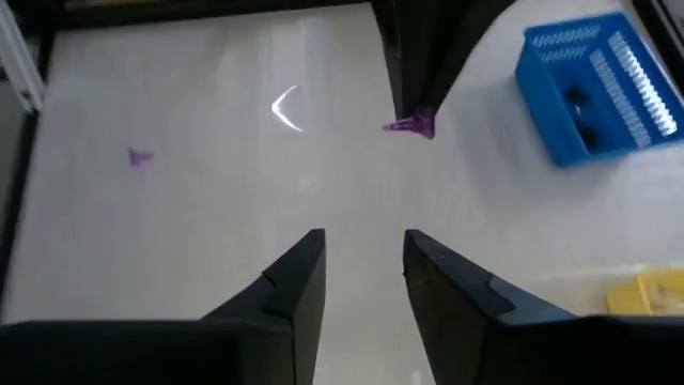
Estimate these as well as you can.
Is the blue basket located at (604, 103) positioned to the left or right of the gripper in this frame? right
find the forward offset of the blue basket from the fingertips along the gripper's pointing direction
In m, please. Round it. 0.30
